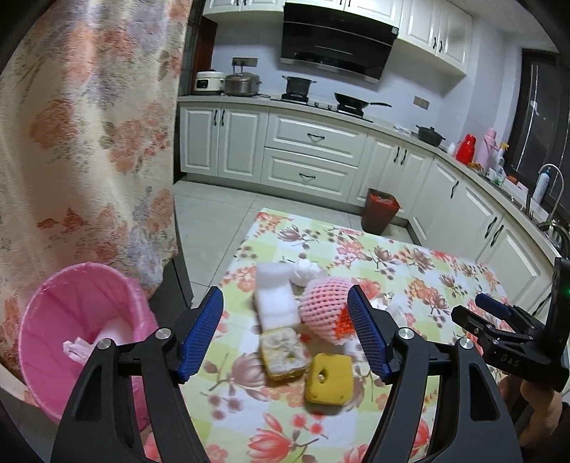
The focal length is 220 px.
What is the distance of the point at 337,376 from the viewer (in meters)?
0.223

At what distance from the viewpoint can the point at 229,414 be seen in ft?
0.626

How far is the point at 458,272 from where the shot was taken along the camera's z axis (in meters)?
0.464

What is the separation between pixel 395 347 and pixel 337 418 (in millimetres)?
224

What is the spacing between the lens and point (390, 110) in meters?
1.683

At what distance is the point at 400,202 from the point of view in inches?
66.03

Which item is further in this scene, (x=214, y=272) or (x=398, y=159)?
(x=398, y=159)

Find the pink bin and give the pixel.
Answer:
(77,342)

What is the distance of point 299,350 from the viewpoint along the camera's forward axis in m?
0.248

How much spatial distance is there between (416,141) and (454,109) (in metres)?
0.670

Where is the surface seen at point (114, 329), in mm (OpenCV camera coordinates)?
(-297, 163, 266)

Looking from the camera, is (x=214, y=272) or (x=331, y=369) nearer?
(x=331, y=369)

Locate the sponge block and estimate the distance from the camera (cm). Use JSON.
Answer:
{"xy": [283, 353], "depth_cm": 24.4}

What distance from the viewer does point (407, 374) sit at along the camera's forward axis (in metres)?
0.054

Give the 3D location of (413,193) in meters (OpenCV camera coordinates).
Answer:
(1.069, -0.354, 1.605)

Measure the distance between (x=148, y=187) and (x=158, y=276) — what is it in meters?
0.231

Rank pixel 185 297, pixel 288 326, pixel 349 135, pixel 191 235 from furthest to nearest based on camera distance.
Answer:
pixel 349 135, pixel 191 235, pixel 185 297, pixel 288 326

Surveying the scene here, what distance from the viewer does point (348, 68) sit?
1.463 m

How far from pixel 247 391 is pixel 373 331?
22.2 centimetres
